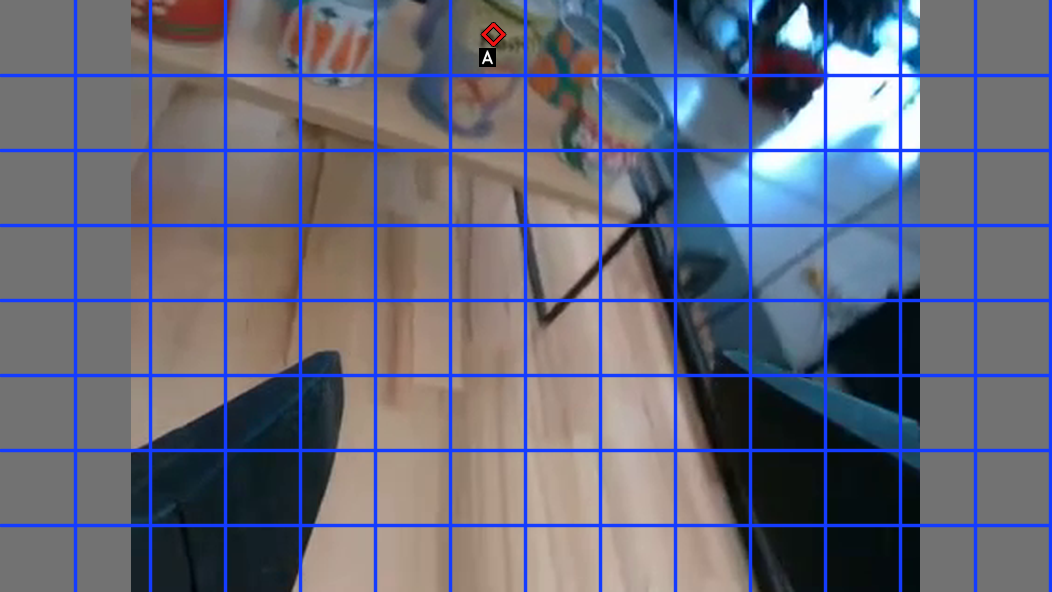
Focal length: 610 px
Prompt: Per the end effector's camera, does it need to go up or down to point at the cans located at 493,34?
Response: Up.

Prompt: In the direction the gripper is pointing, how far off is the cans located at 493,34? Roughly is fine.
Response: About 297 mm.

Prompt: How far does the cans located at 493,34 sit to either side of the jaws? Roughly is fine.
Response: Left 4 mm.

